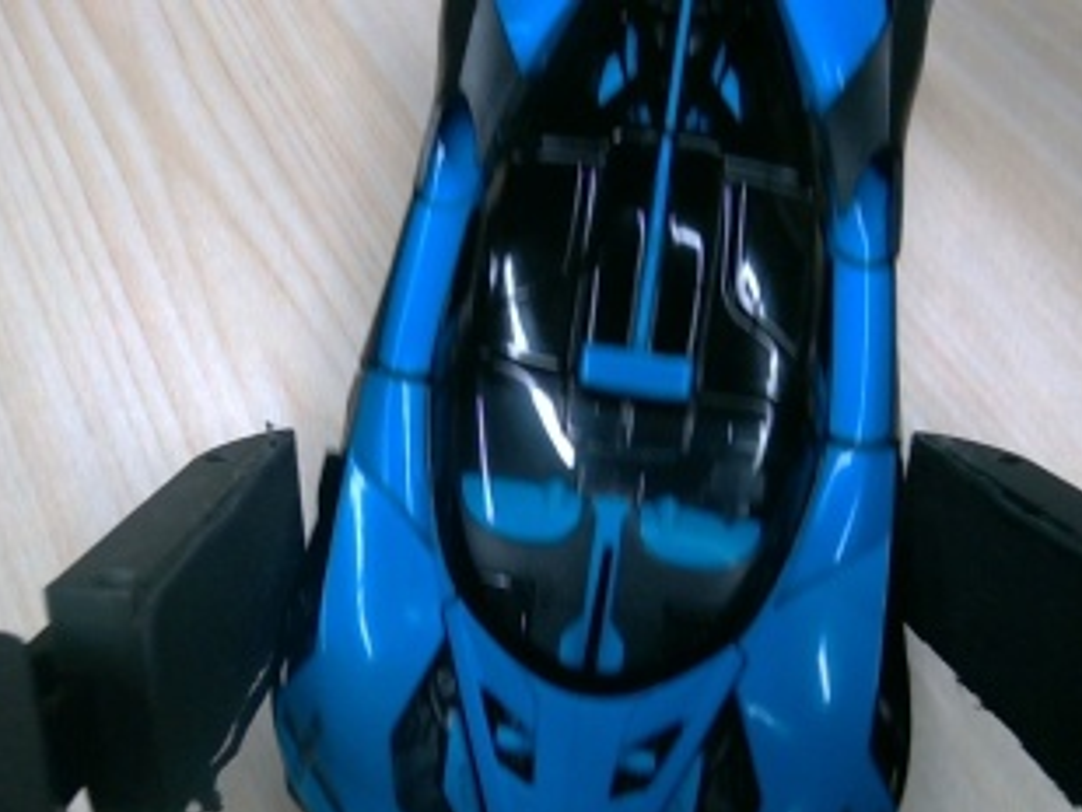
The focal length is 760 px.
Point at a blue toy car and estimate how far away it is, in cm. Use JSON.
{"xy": [593, 663], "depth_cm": 7.1}
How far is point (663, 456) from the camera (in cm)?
7.4
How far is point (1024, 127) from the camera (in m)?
0.130
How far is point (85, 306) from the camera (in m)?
0.118
